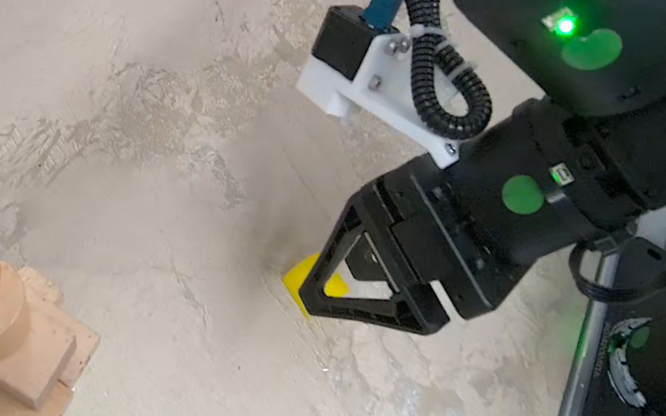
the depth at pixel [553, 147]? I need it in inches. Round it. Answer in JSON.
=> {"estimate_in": 10}
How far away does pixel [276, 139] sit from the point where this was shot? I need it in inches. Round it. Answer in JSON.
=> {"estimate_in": 18}
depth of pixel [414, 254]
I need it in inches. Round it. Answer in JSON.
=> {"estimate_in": 10}
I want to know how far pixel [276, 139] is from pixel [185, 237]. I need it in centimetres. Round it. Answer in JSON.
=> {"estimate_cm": 11}
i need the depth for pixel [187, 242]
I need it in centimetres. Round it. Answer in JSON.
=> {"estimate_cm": 39}
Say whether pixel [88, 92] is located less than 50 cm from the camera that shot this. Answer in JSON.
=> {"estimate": true}
